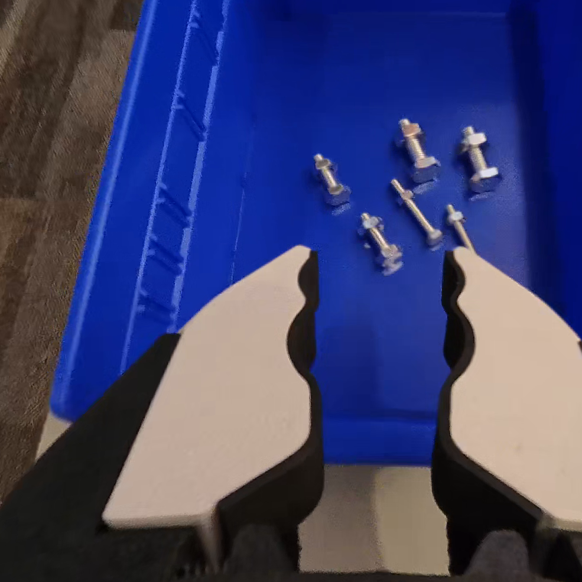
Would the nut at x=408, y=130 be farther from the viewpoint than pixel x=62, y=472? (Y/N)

Y

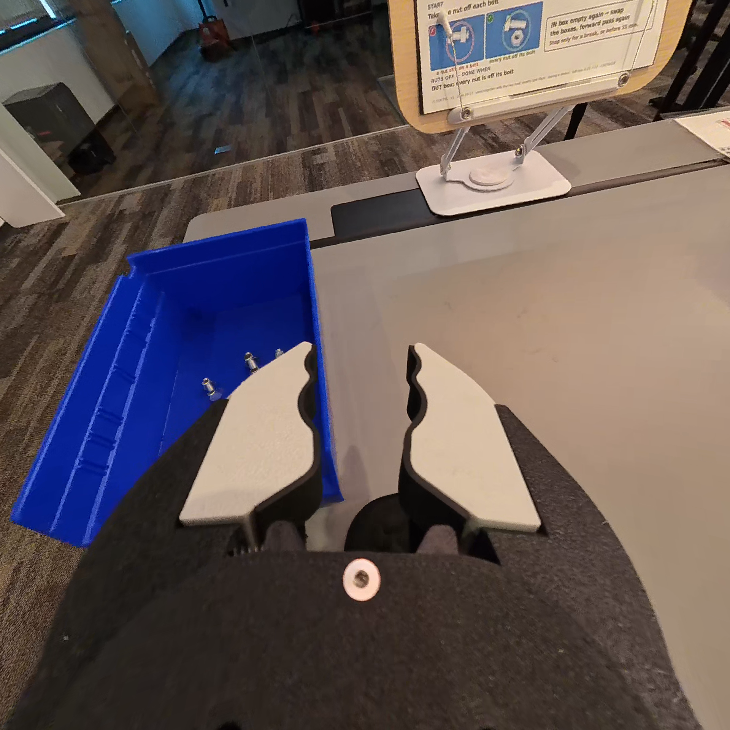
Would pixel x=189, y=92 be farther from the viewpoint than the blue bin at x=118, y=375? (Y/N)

Y

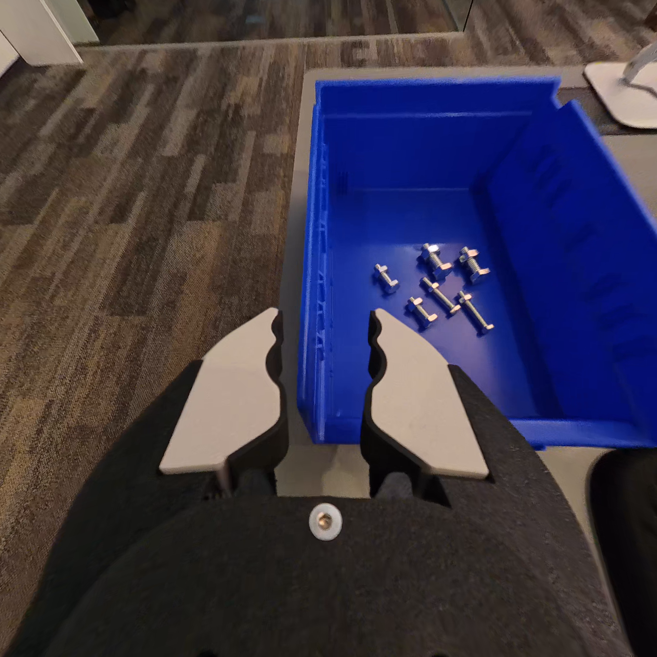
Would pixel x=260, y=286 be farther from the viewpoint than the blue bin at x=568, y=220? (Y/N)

Y

